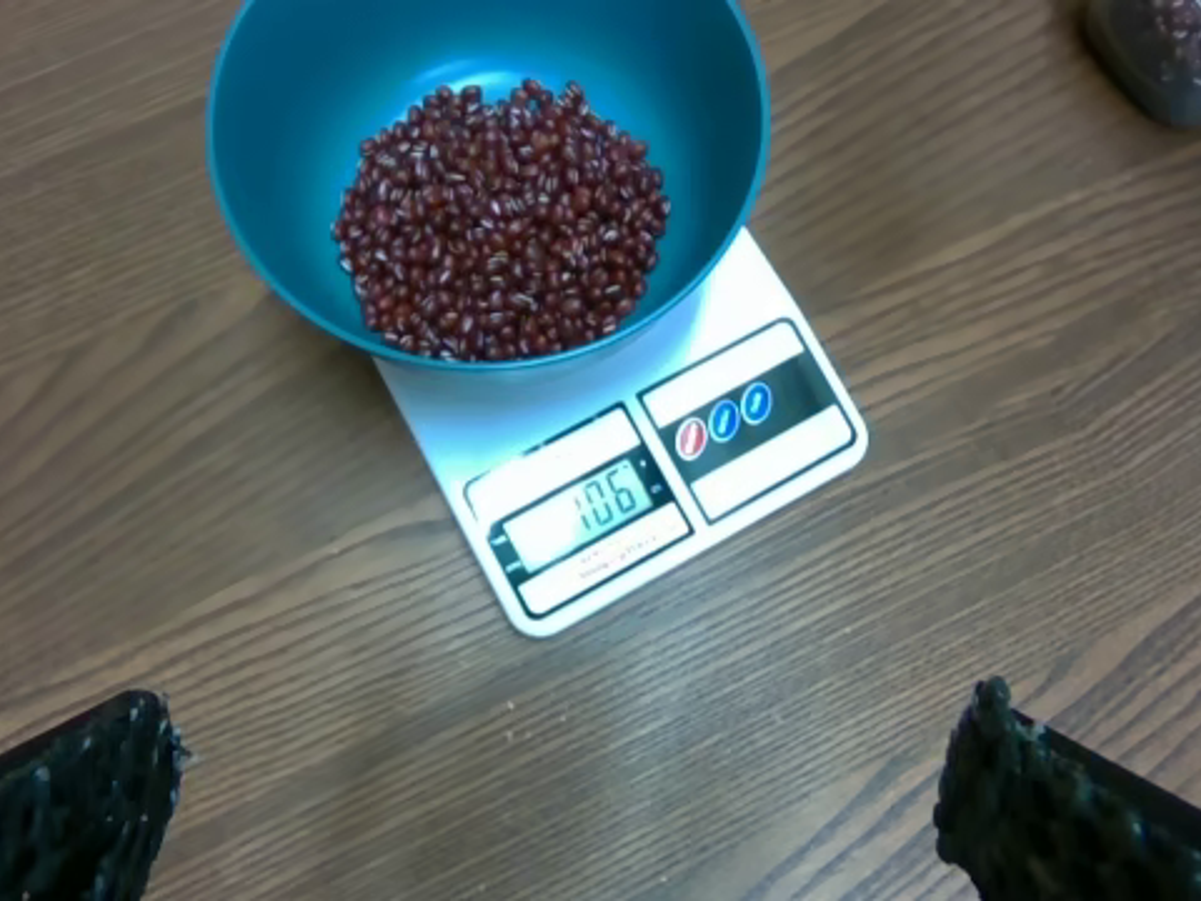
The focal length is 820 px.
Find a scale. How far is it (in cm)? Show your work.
Location: (616, 459)
Edges: (452, 505), (808, 322)
Apparent size = √((808 − 452)² + (505 − 322)²) = 400 px
True size ≈ 15.2 cm
Depth = focal length × true size ÷ apparent size = 820 × 15.2 ÷ 400 = 31.2 cm
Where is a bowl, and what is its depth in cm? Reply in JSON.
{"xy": [329, 66], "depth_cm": 28.2}
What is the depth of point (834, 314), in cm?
33.6
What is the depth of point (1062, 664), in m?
0.30
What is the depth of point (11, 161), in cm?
34.9
